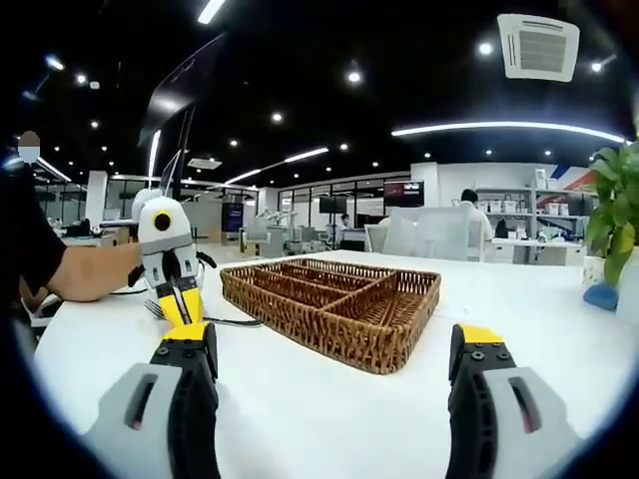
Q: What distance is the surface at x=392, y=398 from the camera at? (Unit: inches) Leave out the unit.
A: 5.4
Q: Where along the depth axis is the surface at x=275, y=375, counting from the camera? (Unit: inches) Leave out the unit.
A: 6.8
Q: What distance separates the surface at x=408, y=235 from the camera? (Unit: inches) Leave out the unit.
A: 42.0
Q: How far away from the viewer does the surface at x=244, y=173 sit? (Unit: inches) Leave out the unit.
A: 205.4
